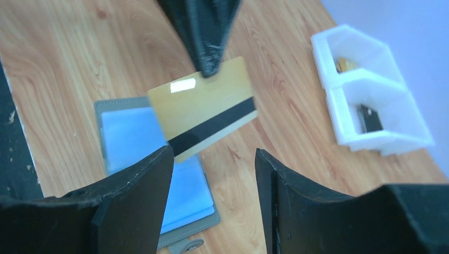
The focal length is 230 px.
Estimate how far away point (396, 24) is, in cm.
52.4
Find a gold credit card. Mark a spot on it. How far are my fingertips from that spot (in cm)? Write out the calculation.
Where the fingertips would meet: pixel (213, 153), depth: about 14.9 cm
Gold credit card: pixel (203, 107), depth: about 16.2 cm
Forward = object depth - fingertip depth = 16.2 - 14.9 = 1.3 cm
Right of the fingertips: about -0.7 cm
Down from the fingertips: about -3.1 cm
Total distance = sqrt(forward^2 + right^2 + down^2) = sqrt(1.3^2 + (-0.7)^2 + (-3.1)^2) = 3.4 cm
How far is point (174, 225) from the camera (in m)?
0.227
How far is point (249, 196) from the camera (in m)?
0.289
